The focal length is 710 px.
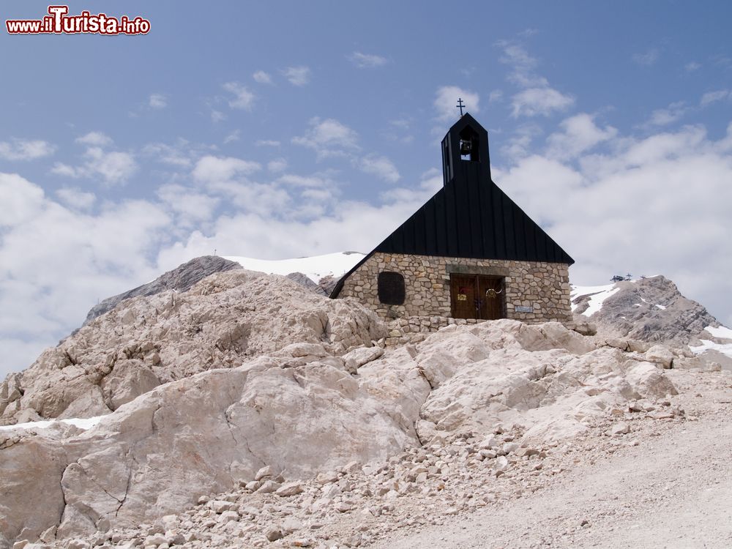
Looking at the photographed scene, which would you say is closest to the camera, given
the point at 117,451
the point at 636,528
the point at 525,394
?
the point at 636,528

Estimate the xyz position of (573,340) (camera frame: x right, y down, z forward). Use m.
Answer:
(4.20, 1.33, 14.36)

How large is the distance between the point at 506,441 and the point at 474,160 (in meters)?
15.3

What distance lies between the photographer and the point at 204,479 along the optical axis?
29.6 feet

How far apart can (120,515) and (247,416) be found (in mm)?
2152

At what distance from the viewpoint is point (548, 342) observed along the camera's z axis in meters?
14.0

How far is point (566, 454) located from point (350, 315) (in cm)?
731

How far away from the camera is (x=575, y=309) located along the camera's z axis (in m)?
56.5

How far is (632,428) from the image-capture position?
9.36 m

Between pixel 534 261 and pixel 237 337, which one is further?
pixel 534 261

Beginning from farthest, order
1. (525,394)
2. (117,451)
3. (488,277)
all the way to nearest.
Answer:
(488,277) → (525,394) → (117,451)

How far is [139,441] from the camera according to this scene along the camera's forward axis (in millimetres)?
9188

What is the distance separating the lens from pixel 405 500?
807 centimetres

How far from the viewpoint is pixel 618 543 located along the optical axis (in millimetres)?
5961

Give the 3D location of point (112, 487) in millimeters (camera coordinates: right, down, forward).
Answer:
(-3064, 2569, 8570)

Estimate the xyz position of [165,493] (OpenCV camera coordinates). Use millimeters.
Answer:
(-2458, 2673, 8680)

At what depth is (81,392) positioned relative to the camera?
12742mm

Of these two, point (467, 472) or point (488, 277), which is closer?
point (467, 472)

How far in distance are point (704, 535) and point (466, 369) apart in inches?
245

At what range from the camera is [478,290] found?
2175cm

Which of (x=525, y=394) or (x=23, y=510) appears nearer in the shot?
(x=23, y=510)

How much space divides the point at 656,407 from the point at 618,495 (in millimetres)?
3234

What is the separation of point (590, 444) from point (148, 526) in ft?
17.9
